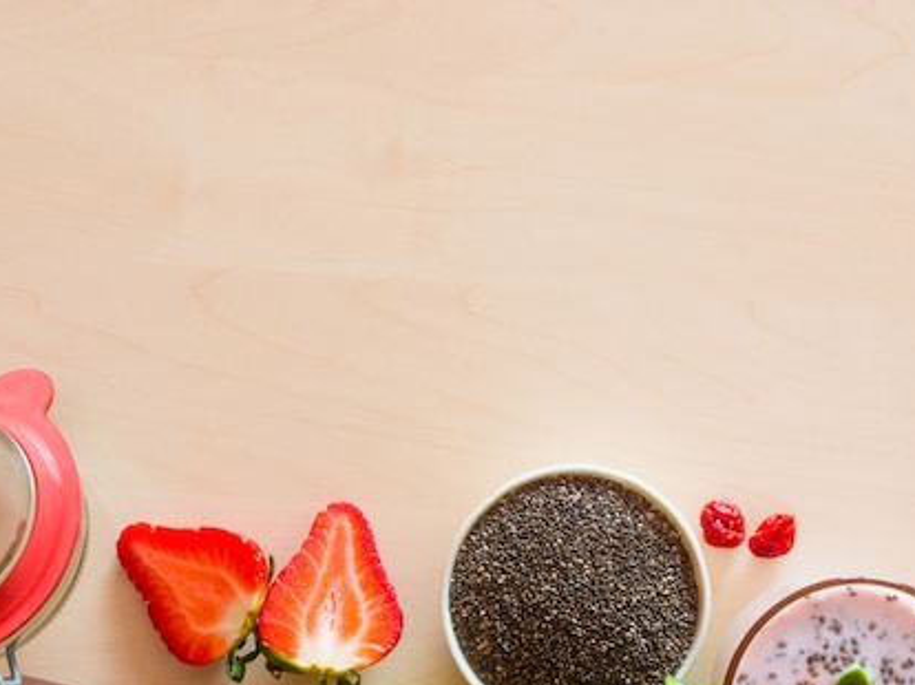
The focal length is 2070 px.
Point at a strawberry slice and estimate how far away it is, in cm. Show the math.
Location: (330, 599)
Endpoints: (312, 672), (356, 507)
Apparent size = √((356 − 312)² + (672 − 507)²) = 171 px
True size ≈ 4.8 cm
Depth = focal length × true size ÷ apparent size = 2070 × 4.8 ÷ 171 = 58.1 cm
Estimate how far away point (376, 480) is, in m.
0.60
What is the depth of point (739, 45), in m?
0.61
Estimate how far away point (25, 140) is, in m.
0.60
